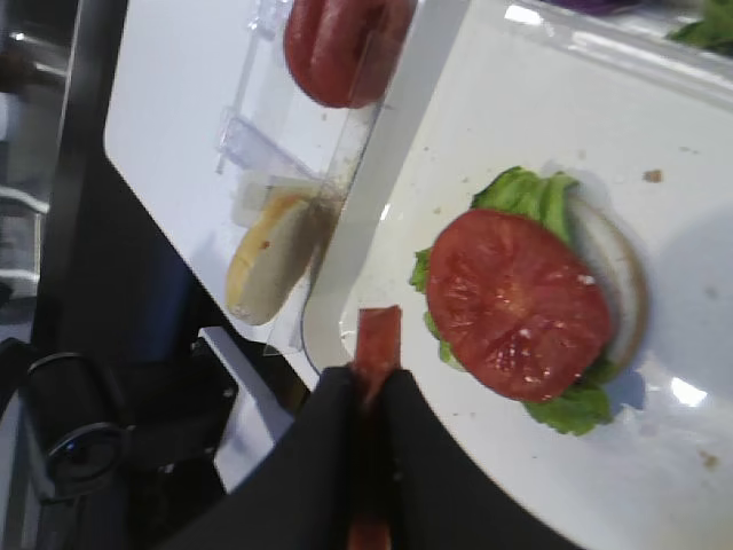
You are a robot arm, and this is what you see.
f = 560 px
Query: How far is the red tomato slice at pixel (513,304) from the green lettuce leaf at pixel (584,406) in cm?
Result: 5.1
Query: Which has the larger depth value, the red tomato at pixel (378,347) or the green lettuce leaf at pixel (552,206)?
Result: green lettuce leaf
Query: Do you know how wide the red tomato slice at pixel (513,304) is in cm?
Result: 8.1
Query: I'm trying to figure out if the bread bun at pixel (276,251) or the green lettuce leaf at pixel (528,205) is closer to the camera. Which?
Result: green lettuce leaf
